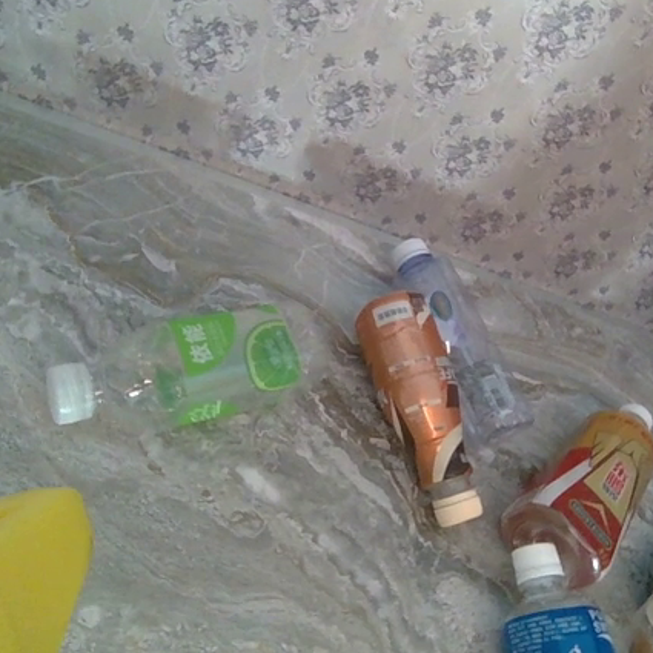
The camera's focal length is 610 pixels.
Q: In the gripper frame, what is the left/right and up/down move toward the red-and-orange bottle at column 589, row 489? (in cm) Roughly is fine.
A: right by 14 cm / down by 22 cm
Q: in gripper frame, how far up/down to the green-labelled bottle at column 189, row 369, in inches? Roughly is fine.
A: down by 4 in
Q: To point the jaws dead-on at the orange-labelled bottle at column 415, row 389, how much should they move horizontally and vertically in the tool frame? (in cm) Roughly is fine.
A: right by 2 cm / down by 17 cm
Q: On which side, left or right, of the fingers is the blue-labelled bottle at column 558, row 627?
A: right
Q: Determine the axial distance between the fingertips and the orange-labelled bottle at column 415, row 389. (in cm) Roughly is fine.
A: approx. 28 cm
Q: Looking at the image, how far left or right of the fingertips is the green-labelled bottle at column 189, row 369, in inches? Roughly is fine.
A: left by 4 in
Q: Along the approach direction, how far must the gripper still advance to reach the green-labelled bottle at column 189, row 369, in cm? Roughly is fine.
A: approx. 22 cm
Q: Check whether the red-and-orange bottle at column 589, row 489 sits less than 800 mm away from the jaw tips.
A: yep
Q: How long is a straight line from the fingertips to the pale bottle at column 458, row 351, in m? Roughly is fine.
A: approx. 0.37 m
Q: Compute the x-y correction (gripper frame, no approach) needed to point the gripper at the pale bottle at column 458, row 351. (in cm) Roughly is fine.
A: right by 6 cm / down by 16 cm
